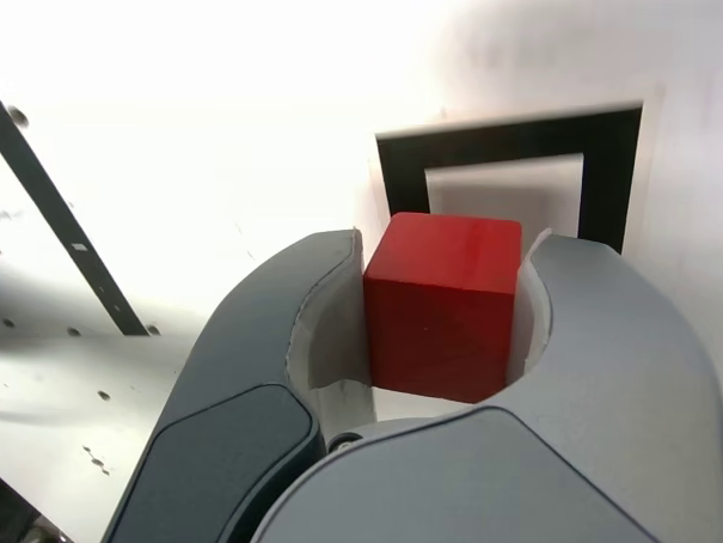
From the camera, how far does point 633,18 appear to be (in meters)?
0.150

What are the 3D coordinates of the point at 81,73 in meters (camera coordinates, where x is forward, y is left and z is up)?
(0.199, 0.120, 0.085)

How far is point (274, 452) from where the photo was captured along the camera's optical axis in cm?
6.5

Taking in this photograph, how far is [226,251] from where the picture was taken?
0.243m

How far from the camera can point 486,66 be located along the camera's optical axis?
6.55 inches

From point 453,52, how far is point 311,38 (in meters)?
0.052

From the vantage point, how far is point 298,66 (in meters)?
0.180

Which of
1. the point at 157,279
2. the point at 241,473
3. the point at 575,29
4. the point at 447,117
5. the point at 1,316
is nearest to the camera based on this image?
the point at 241,473

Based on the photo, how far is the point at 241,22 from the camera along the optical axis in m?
0.174

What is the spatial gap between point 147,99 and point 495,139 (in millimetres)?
147

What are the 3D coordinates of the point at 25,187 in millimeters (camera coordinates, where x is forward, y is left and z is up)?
(243, 176, 44)

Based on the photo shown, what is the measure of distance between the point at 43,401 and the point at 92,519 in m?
0.228

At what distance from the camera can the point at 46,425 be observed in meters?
0.400

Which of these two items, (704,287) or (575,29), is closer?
(575,29)

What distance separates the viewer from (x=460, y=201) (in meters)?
0.199

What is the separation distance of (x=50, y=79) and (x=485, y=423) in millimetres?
234

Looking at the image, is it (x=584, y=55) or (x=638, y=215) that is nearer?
(x=584, y=55)

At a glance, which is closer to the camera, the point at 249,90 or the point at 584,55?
the point at 584,55

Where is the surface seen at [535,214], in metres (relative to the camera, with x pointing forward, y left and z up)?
(0.196, -0.074, 0.024)

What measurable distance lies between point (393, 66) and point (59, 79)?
0.482 ft

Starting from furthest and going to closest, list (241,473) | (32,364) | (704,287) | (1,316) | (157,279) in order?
(32,364), (1,316), (157,279), (704,287), (241,473)

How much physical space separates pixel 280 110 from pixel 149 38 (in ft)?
0.188

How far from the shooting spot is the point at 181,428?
0.070 meters
